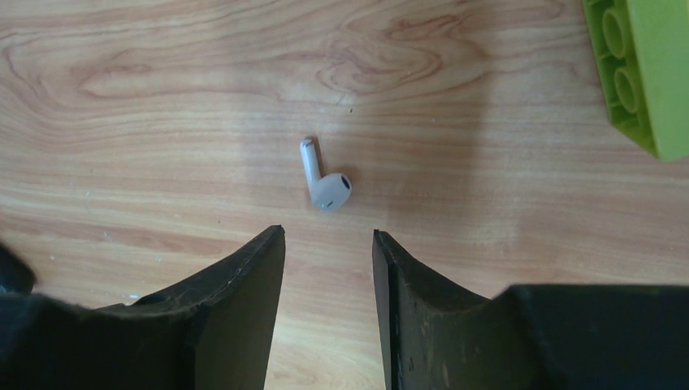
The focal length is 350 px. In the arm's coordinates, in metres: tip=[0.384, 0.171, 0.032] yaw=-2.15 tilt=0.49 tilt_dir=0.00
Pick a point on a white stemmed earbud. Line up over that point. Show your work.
White stemmed earbud: at (331, 187)
Where the gripper would land: (338, 216)
Offset right in the picture ≈ 0.000 m
Offset up in the picture ≈ 0.019 m
Picture right, in the arm's axes = (cos(yaw), sin(yaw)) = (cos(-2.15), sin(-2.15)) = (-0.547, -0.837)
Picture up, in the arm's axes = (-sin(yaw), cos(yaw)) = (0.837, -0.547)
Move = offset right × picture right + offset up × picture up = 0.000 × (-0.547, -0.837) + 0.019 × (0.837, -0.547) = (0.016, -0.010) m
Goal = tip + move = (0.384, 0.171) + (0.016, -0.010) = (0.400, 0.161) m
Distance to move = √(0.016² + (-0.010)²) = 0.019 m
Already lined up (within 0.02 m)? 0.019 < 0.02, so yes
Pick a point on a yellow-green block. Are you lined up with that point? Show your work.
Yellow-green block: at (637, 28)
Where the gripper would land: (338, 216)
Offset right in the picture ≈ 0.081 m
Offset up in the picture ≈ 0.081 m
Picture right, in the arm's axes = (cos(yaw), sin(yaw)) = (cos(-2.15), sin(-2.15)) = (-0.547, -0.837)
Picture up, in the arm's axes = (-sin(yaw), cos(yaw)) = (0.837, -0.547)
Move = offset right × picture right + offset up × picture up = 0.081 × (-0.547, -0.837) + 0.081 × (0.837, -0.547) = (0.023, -0.112) m
Goal = tip + move = (0.384, 0.171) + (0.023, -0.112) = (0.407, 0.059) m
Distance to move = √(0.023² + (-0.112)²) = 0.114 m
Lined up (within 0.02 m)? 0.114 ≥ 0.02, so no
